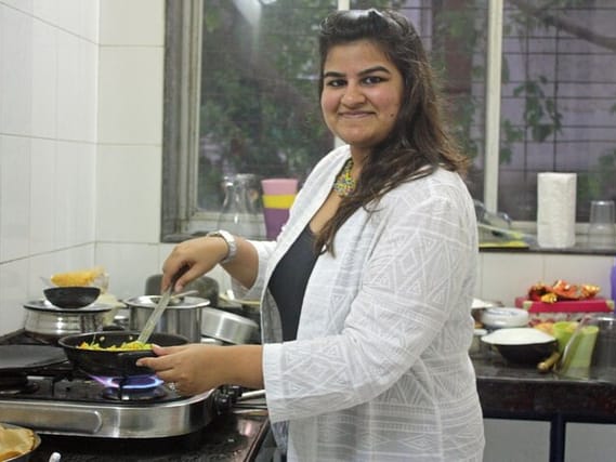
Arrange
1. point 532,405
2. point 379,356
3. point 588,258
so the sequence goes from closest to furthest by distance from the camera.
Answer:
point 379,356 → point 532,405 → point 588,258

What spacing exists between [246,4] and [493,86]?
2.68ft

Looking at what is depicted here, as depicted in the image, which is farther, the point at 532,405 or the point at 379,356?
the point at 532,405

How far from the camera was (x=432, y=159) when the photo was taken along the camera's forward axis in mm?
1548

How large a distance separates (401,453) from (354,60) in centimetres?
62

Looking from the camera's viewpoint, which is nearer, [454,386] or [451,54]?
[454,386]

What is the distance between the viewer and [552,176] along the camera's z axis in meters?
2.93

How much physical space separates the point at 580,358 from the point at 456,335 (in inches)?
36.5

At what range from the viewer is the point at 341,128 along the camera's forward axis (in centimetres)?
159

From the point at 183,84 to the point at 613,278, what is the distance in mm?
1432

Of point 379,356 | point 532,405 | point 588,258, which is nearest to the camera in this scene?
point 379,356

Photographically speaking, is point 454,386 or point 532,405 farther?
point 532,405

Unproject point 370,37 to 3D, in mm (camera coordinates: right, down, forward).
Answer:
(99, -307, 1562)

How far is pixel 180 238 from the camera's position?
3.05m

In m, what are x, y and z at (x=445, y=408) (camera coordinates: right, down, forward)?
(0.21, 0.28, 1.53)

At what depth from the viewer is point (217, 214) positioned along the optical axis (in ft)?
10.4

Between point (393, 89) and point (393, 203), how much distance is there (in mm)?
199

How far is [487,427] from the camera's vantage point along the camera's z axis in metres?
2.33

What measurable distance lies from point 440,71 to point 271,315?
52cm

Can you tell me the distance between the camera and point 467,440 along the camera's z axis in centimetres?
156

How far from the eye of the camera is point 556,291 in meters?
2.79

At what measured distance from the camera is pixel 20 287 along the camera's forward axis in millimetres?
2375

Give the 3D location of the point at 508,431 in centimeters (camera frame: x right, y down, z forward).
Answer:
(47, 47, 232)
